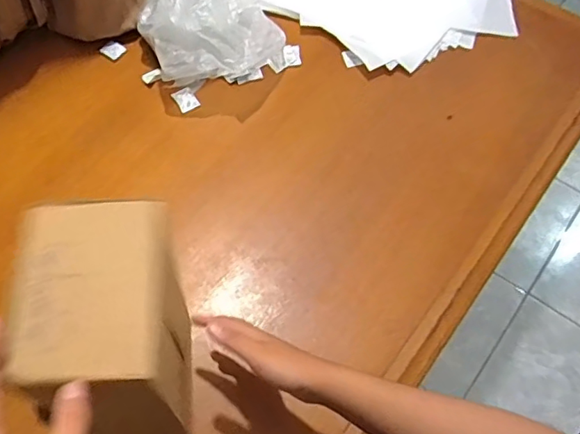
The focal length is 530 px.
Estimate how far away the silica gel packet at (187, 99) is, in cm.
78.6
